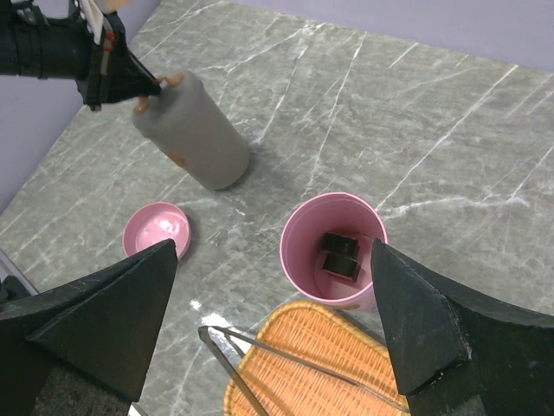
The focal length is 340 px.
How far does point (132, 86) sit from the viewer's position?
0.412 m

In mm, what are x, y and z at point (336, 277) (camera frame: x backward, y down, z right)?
(-452, 95, 70)

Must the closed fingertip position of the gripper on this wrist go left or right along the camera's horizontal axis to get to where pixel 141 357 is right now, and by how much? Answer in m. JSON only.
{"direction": "left", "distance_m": 0.043}

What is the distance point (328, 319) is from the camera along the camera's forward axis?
0.429 m

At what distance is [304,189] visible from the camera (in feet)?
1.730

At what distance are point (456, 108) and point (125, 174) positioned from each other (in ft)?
1.941

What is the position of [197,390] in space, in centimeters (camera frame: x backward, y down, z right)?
(-47.3, 25.8, -12.0)

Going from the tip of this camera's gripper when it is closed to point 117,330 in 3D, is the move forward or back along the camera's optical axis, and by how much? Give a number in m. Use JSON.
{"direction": "back", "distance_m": 0.051}

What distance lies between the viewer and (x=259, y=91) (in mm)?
624

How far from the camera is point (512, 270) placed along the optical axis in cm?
40.3

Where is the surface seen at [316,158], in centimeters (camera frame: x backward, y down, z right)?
(-53.9, -7.6, 5.2)

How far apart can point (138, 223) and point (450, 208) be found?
1.582 feet

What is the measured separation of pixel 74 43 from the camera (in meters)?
0.332

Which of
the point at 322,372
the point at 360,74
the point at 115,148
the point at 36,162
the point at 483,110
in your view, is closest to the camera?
the point at 322,372

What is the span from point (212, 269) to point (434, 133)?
389 millimetres

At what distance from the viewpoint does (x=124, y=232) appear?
1.828 feet

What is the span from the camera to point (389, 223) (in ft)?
1.536

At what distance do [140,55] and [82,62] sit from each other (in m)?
0.493

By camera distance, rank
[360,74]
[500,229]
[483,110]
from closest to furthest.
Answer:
1. [500,229]
2. [483,110]
3. [360,74]

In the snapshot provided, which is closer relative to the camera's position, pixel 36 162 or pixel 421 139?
pixel 421 139

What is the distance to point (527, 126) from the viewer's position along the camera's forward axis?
454 millimetres

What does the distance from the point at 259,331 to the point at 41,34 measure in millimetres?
402

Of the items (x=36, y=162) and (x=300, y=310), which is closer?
(x=300, y=310)

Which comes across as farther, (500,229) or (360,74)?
(360,74)

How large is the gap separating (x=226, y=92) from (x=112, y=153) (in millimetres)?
267

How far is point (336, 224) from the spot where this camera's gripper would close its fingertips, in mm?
287

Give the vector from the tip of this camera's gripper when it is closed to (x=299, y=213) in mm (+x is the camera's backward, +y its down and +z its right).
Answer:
(-203, -11, 21)
